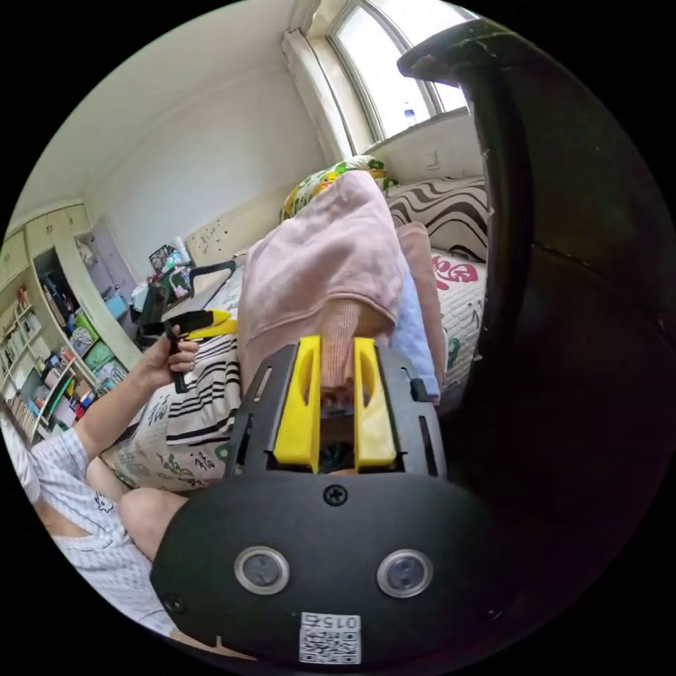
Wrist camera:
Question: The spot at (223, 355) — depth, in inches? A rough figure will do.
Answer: 14

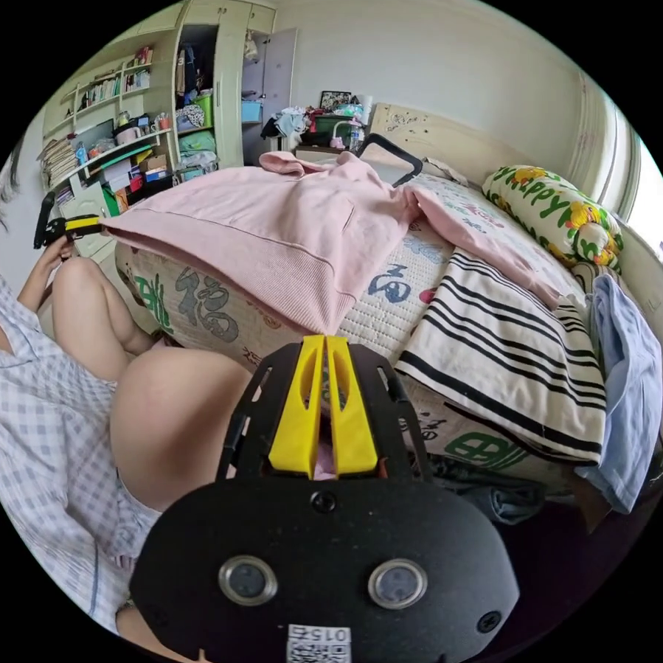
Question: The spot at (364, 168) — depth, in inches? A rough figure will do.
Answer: 23

